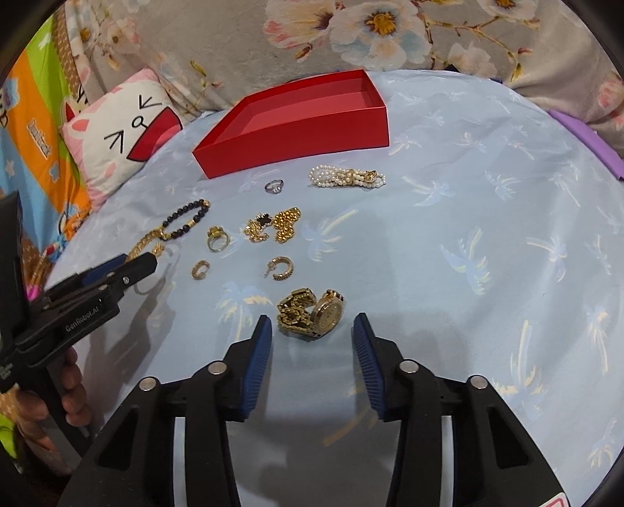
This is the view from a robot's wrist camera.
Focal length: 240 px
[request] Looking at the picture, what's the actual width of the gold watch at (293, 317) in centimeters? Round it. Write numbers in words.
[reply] Four centimetres
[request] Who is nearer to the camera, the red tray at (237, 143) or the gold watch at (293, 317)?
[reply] The gold watch
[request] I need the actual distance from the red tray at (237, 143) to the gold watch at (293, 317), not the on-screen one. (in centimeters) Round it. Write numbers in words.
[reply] Twenty-two centimetres
